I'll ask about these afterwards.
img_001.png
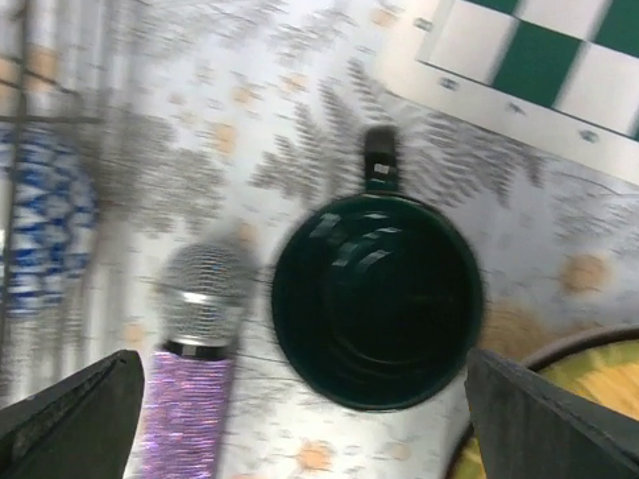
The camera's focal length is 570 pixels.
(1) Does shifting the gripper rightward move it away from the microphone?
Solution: Yes.
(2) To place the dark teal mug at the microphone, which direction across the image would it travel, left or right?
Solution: left
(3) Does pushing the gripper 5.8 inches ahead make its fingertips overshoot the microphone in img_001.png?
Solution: Yes.
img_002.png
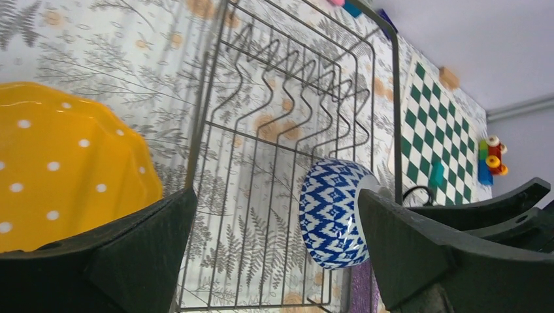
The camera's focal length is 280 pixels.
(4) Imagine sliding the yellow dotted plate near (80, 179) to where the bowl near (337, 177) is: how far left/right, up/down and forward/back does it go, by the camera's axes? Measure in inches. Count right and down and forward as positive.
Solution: [9.2, -0.1, 0.4]
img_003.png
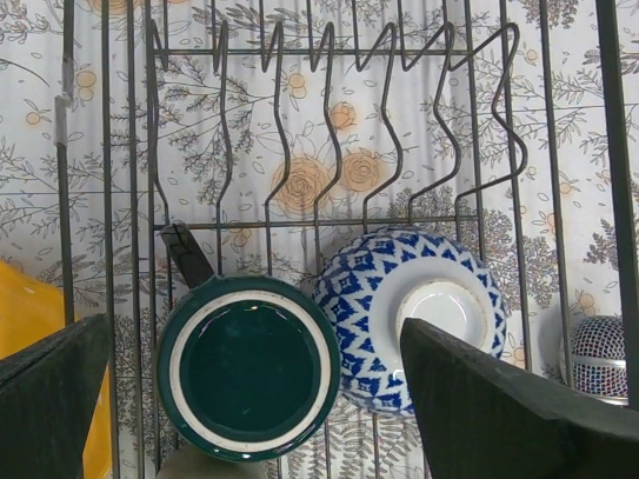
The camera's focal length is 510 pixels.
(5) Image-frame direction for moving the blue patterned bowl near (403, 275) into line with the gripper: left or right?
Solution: left
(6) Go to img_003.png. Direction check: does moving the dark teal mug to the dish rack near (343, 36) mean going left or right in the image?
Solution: right
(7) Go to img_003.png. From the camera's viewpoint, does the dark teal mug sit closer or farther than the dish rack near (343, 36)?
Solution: closer
